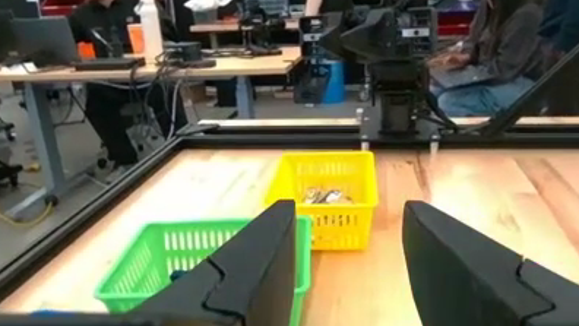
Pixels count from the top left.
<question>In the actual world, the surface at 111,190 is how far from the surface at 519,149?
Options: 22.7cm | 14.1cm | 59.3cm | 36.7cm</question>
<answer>59.3cm</answer>
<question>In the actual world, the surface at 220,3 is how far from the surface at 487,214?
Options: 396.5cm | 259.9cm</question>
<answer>396.5cm</answer>
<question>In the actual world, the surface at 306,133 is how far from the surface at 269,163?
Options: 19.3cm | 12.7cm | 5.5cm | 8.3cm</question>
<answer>12.7cm</answer>
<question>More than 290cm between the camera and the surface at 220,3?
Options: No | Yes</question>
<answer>Yes</answer>
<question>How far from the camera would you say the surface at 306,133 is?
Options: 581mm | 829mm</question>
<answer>829mm</answer>
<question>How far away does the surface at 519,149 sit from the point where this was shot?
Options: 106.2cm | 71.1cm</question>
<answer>71.1cm</answer>
